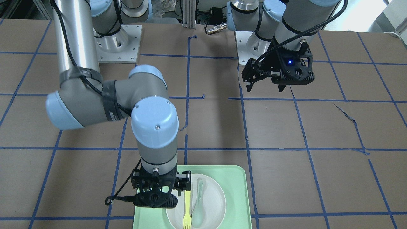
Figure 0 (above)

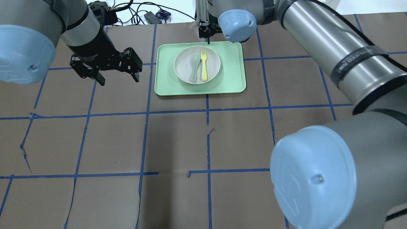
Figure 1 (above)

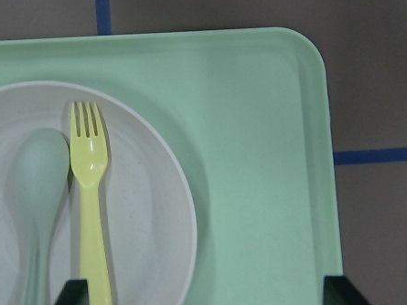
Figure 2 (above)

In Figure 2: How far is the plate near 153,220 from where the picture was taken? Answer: 299mm
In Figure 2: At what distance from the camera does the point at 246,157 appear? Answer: 309mm
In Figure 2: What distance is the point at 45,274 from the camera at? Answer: 291mm
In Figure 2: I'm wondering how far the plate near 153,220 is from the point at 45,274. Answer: 84mm
